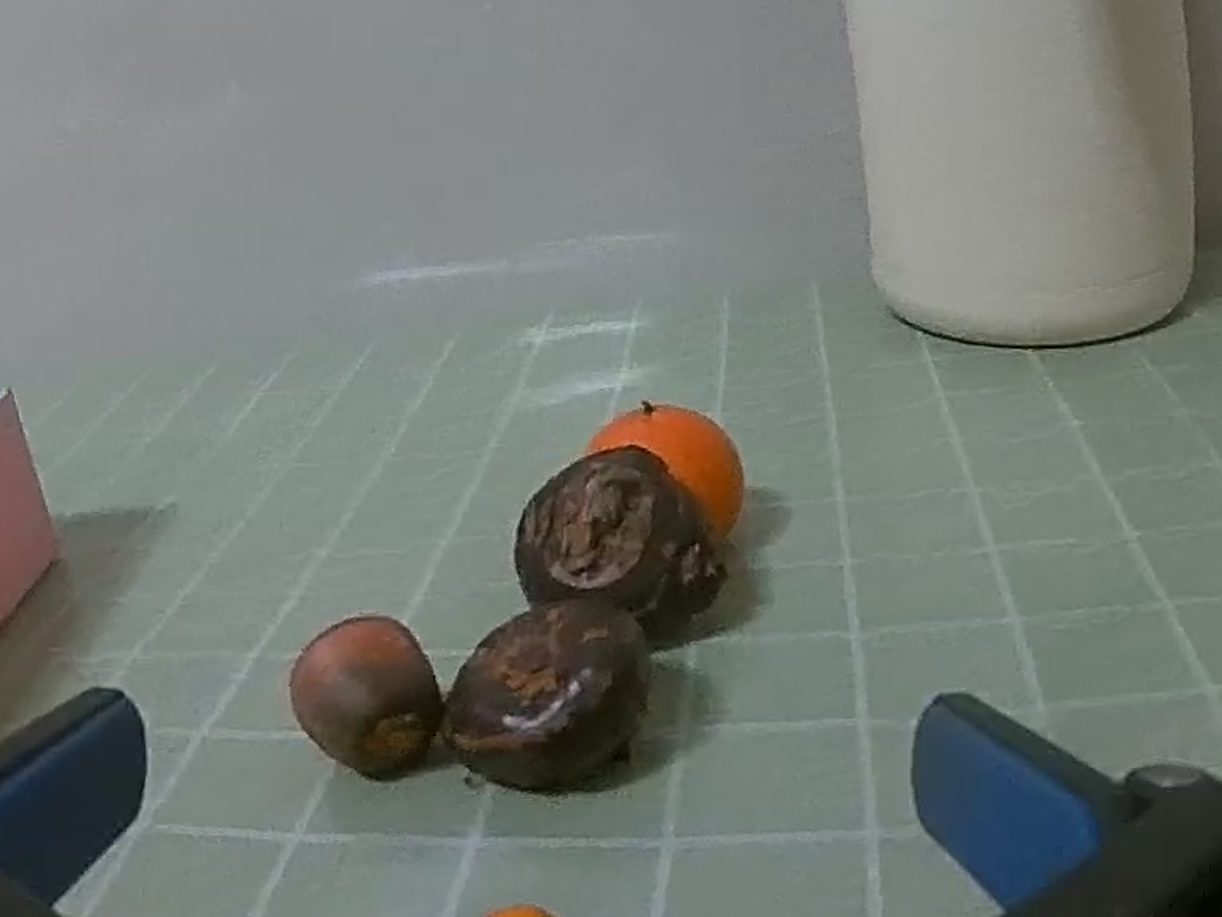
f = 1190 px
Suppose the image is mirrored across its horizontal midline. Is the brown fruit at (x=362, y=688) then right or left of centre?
left

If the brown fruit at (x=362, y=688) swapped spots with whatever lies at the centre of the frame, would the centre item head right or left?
left

